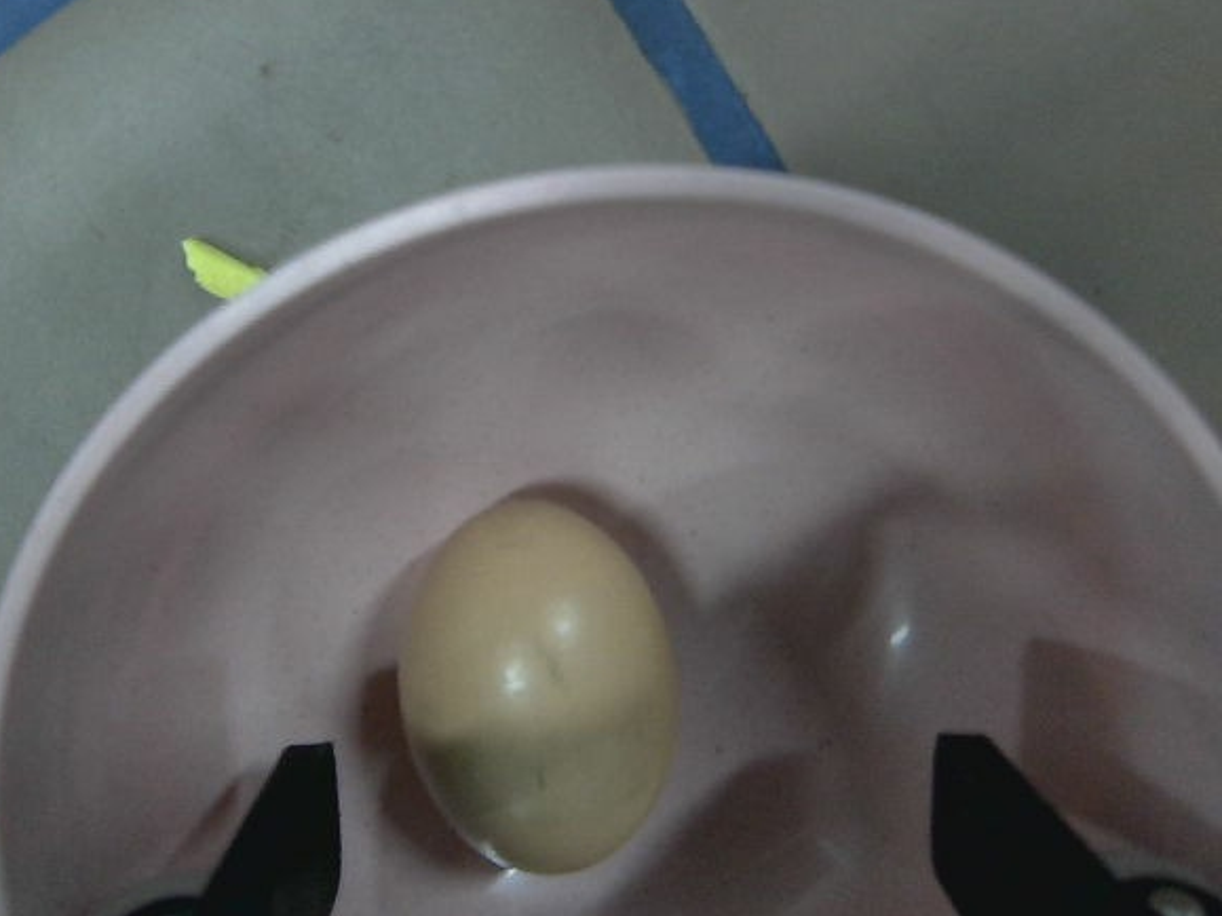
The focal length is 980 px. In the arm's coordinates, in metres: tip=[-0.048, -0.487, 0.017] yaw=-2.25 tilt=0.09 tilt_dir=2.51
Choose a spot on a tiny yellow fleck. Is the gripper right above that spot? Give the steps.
Tiny yellow fleck: at (220, 271)
Spot straight below the gripper: (627, 765)
Gap right in the image ≈ -0.068 m
Gap up in the image ≈ 0.080 m
Image right, in the arm's axes = (cos(yaw), sin(yaw)) = (cos(-2.25), sin(-2.25)) = (-0.628, -0.778)
Image up, in the arm's axes = (-sin(yaw), cos(yaw)) = (0.778, -0.628)
Move = gap right × image right + gap up × image up = -0.068 × (-0.628, -0.778) + 0.080 × (0.778, -0.628) = (0.105, 0.003) m
Target = tip + move = (-0.048, -0.487) + (0.105, 0.003) = (0.057, -0.484) m
Distance to move = √(0.105² + 0.003²) = 0.105 m
Lined up (within 0.02 m)? 0.105 ≥ 0.02, so no
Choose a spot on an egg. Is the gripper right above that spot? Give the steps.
Egg: at (535, 684)
Spot straight below the gripper: (627, 765)
Gap right in the image ≈ -0.015 m
Gap up in the image ≈ 0.022 m
Image right, in the arm's axes = (cos(yaw), sin(yaw)) = (cos(-2.25), sin(-2.25)) = (-0.628, -0.778)
Image up, in the arm's axes = (-sin(yaw), cos(yaw)) = (0.778, -0.628)
Move = gap right × image right + gap up × image up = -0.015 × (-0.628, -0.778) + 0.022 × (0.778, -0.628) = (0.027, -0.002) m
Target = tip + move = (-0.048, -0.487) + (0.027, -0.002) = (-0.021, -0.489) m
Distance to move = √(0.027² + (-0.002)²) = 0.027 m
Lined up (within 0.02 m)? 0.027 ≥ 0.02, so no
